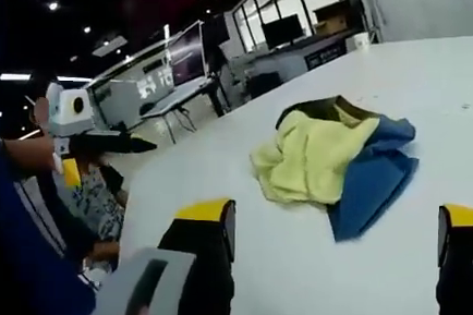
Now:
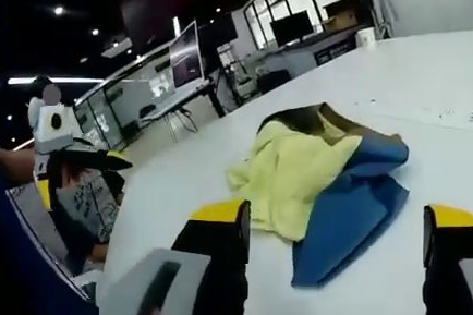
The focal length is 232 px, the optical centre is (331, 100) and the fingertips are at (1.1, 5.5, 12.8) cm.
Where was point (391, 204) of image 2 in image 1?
[407, 169]
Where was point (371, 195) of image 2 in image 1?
[390, 163]
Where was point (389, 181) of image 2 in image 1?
[401, 155]
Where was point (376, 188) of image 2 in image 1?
[393, 158]
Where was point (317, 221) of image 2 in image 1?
[350, 185]
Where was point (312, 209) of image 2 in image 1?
[344, 176]
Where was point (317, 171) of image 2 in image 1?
[343, 148]
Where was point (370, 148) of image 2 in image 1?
[386, 128]
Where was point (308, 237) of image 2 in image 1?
[344, 197]
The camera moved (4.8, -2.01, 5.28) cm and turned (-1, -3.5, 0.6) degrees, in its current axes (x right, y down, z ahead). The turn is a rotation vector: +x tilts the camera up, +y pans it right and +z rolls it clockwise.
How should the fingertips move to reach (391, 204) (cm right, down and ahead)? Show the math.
Same point in image 1: (407, 169)
Lens distortion: too large to triangulate
Estimated depth ~ 18.8 cm
Right of the camera ~ 5.4 cm
Down from the camera ~ 9.3 cm
Offset = (right, down, depth) - fingertips = (5.4, 9.3, 18.8) - (1.1, 5.5, 12.8) = (4.3, 3.8, 6.0) cm
Would closing now pinch that exact spot? no
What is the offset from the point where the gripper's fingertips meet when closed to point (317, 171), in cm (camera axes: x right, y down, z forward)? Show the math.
Same point in image 1: (343, 148)
Lens distortion: small
With the camera's turn undone = (343, 148) rotated by (1, 3.5, -0.6) degrees = (358, 144)
Parallax in x = 358 - 317 = 41 px
Pixels from centre = 358 - 331 = 27 px
Depth = (focal length * move right - pixels from centre * move ahead) / parallax = (232 * 4.8 - 27 * 5.28) / 41 = (1113.6 - 142.56) / 41 = 971.04 / 41 = 23.7 cm
Right of the camera ~ -1.5 cm
Down from the camera ~ 7.5 cm
Offset = (right, down, depth) - fingertips = (-1.5, 7.5, 23.7) - (1.1, 5.5, 12.8) = (-2.6, 2.0, 10.9) cm
Would closing now pinch that exact spot? no
